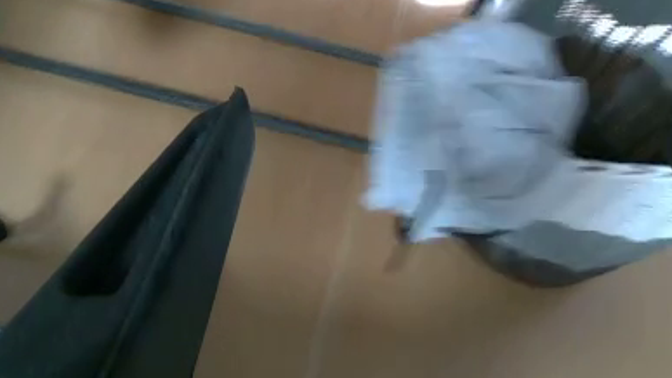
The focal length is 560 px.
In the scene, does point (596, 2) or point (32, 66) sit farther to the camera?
point (32, 66)

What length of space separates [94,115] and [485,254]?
0.596 metres

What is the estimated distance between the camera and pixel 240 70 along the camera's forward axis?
0.900 m

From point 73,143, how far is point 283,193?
0.304 meters

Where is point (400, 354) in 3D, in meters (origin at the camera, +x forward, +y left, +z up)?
(0.758, -0.088, -0.217)

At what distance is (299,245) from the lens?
80.6cm

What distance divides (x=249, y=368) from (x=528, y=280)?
1.275 feet

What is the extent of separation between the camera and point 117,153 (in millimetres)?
854

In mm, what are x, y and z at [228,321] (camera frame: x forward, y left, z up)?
(771, 133, -169)

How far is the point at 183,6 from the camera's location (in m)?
0.926

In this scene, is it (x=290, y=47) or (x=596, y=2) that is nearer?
(x=596, y=2)

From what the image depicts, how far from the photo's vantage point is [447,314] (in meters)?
0.775

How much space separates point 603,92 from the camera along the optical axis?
2.730 ft

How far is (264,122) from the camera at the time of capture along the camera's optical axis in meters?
0.874

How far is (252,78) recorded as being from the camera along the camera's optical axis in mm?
901

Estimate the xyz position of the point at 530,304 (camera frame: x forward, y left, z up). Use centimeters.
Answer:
(78.2, -27.5, -16.4)

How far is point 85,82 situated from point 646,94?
839mm

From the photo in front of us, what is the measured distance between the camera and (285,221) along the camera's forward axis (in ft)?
2.681

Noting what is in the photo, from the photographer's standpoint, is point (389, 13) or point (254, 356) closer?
point (254, 356)

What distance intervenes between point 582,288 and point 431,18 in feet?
1.660

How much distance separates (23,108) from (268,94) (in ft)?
1.119
